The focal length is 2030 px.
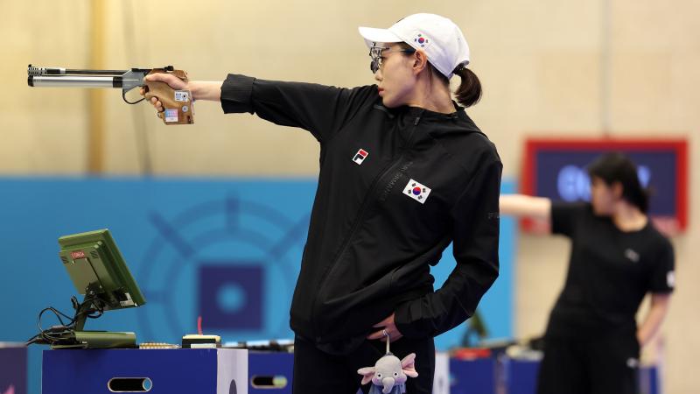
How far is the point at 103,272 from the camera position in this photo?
19.3ft

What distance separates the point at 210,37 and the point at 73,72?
8753 millimetres

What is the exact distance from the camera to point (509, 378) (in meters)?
12.1

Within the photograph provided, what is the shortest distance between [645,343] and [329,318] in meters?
4.73

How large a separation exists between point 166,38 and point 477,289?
9.45 meters

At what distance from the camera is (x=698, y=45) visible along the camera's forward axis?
639 inches

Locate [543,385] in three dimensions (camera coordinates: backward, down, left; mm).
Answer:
(-9359, 871, -895)

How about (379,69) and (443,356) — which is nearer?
(379,69)

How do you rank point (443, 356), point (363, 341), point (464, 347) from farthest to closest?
point (464, 347) → point (443, 356) → point (363, 341)

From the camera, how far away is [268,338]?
13.7m

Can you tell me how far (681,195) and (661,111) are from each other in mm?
728

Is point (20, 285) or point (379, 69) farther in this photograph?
point (20, 285)

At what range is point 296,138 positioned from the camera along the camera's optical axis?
585 inches

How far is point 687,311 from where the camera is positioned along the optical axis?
16.0 m

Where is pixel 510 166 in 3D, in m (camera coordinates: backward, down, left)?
(-15.55, -0.23, -1.23)

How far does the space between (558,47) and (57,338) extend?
1052 centimetres

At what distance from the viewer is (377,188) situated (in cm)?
530

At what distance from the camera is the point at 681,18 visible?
53.1ft

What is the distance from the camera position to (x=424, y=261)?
17.5ft

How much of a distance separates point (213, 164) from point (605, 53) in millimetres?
3377

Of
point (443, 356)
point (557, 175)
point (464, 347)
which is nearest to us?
point (443, 356)

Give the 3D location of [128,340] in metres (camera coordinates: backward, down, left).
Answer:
(-5.84, 0.41, 0.64)

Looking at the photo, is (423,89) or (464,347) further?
(464,347)
